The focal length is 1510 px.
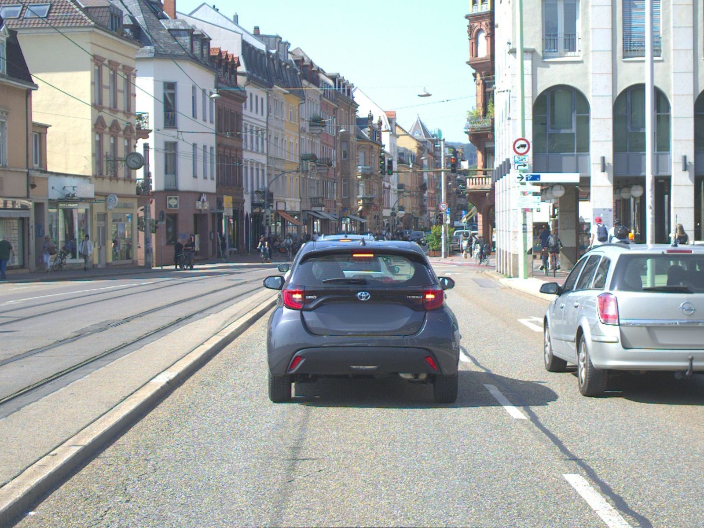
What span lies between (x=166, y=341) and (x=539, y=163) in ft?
101

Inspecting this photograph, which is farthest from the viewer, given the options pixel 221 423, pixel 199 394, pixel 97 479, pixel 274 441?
pixel 199 394

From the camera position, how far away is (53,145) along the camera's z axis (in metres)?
69.2

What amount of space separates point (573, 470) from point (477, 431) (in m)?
2.05

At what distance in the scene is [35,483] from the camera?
28.6 feet

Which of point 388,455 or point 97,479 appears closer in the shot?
point 97,479

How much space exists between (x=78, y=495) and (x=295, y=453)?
2.18m

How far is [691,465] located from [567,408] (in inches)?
134

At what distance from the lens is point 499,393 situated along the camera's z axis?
14.8 meters

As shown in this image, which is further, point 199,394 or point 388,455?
point 199,394

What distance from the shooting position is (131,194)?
77.8m

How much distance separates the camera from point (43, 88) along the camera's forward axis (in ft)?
219

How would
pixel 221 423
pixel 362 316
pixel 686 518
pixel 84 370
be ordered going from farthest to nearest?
1. pixel 84 370
2. pixel 362 316
3. pixel 221 423
4. pixel 686 518

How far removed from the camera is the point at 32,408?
12707 mm

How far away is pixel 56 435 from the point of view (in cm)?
1085

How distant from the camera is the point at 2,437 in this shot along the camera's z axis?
10.9m

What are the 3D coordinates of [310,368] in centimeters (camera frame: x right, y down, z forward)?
(-36, 91, 1314)

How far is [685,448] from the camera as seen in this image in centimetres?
1111

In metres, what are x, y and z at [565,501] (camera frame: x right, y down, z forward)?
(1.23, 1.36, 8.70)

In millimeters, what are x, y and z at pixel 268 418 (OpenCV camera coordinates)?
(-702, 1296, 12730)

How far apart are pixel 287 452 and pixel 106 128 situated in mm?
66916

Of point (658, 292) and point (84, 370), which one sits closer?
point (658, 292)

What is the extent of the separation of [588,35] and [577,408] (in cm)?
4743
